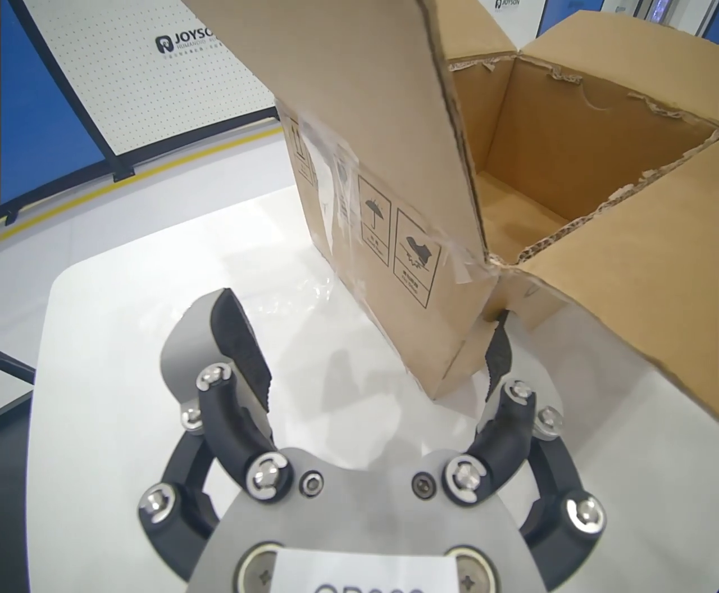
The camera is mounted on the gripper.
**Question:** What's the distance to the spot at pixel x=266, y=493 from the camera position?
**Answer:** 2.4 in.

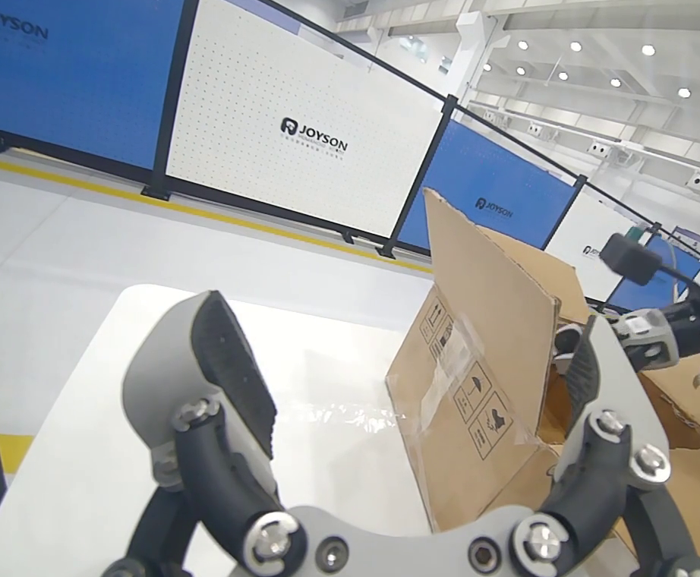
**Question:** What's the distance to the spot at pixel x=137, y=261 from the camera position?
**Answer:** 63.3 in.

